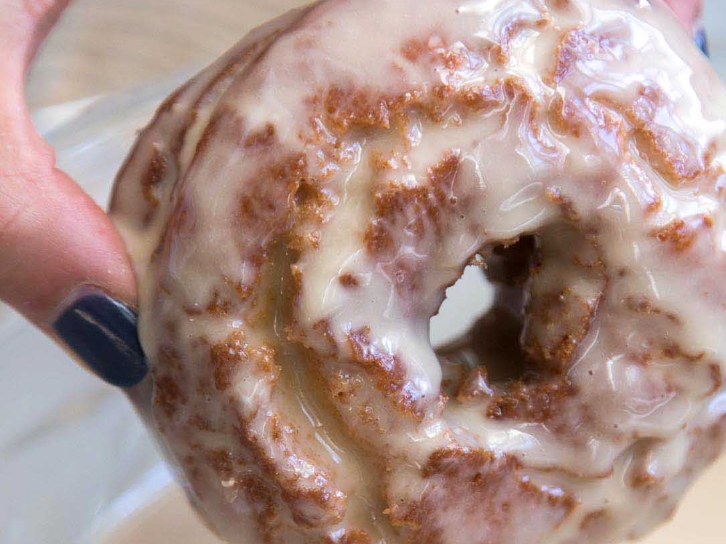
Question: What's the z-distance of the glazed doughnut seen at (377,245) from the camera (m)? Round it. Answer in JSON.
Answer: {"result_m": 0.30}

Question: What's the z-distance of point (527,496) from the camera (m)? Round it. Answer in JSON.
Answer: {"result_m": 0.31}

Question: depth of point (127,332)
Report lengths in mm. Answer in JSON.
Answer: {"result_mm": 306}

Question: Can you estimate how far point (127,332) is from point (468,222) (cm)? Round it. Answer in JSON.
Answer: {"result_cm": 4}

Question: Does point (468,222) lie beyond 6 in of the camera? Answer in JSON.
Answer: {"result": true}

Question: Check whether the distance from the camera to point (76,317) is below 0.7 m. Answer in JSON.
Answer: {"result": true}

